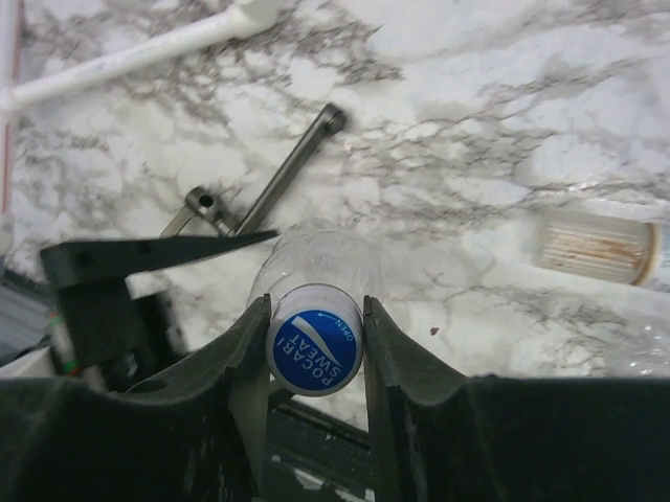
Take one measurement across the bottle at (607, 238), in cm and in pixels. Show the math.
Physical span ≈ 5.1 cm
Edges: (602, 278), (611, 216)
Span in pixels = √((611 - 602)² + (278 - 216)²) = 63 px
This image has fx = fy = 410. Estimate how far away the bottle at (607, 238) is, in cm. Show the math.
Depth = focal length × physical span / span in pixels = 410 × 5.1 / 63 = 33.2 cm
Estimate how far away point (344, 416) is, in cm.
47.3
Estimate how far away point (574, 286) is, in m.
0.38
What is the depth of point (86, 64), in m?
0.47
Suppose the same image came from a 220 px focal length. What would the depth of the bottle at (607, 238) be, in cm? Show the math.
Depth = focal length × physical span / span in pixels = 220 × 5.1 / 63 = 17.8 cm
